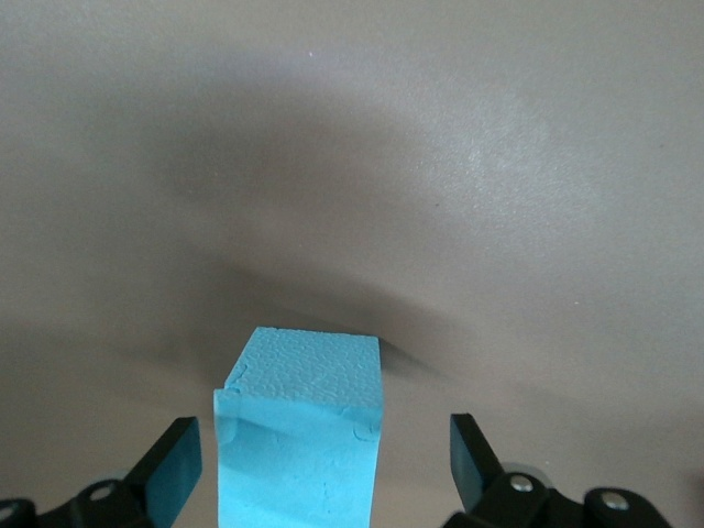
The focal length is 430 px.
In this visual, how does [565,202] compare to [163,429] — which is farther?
[163,429]

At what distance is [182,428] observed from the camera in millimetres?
137

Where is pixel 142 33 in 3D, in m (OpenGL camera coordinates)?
(-0.084, 0.092, -0.166)

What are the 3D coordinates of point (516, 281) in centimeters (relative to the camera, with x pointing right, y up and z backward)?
(7.2, -0.7, -18.8)

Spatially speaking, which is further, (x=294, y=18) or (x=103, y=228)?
(x=103, y=228)

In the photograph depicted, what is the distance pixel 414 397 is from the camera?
8.10 inches

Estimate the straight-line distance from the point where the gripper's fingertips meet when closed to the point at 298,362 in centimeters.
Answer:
2.5

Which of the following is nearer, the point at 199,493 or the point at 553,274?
the point at 553,274

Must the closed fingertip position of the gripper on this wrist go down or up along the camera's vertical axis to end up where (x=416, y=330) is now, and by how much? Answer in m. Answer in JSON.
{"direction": "up", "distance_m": 0.030}

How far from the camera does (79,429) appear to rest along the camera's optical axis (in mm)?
218

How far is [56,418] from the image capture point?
21.7cm

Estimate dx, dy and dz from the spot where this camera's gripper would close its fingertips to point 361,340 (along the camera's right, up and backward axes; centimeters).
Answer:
(1.4, 2.6, -2.9)

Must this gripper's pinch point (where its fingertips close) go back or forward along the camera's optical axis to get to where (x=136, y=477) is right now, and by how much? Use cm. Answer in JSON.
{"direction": "back", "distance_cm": 5.1}

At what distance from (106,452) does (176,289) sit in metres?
0.10

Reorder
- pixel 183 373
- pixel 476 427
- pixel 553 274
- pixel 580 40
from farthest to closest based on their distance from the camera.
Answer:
pixel 183 373 → pixel 553 274 → pixel 580 40 → pixel 476 427

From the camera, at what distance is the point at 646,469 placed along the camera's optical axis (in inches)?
8.38

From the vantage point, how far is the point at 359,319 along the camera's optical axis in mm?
196

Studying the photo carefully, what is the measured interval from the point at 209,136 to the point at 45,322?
0.401 ft

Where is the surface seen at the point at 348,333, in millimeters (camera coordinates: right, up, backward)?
(-3, -32, -198)

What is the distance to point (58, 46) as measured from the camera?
16.9cm

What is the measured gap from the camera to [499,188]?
0.582ft

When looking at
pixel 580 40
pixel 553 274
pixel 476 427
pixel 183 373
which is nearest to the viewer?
pixel 476 427

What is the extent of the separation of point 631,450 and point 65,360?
0.933 ft

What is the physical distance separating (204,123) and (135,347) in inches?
4.37

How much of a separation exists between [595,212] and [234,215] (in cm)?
15.4

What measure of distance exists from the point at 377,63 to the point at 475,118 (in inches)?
1.76

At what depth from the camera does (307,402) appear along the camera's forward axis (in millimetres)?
144
